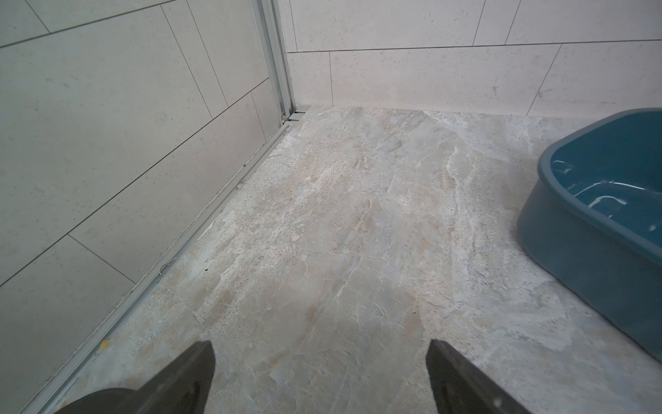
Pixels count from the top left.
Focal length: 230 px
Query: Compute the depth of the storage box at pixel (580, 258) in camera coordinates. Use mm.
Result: 153
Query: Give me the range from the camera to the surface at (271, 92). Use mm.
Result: 420
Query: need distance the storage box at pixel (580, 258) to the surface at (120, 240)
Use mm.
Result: 391
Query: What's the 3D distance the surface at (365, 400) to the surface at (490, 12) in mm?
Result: 414
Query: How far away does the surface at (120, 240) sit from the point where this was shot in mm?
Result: 241
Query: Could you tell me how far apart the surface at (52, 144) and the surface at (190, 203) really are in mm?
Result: 131
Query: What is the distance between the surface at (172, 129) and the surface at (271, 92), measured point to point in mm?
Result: 201
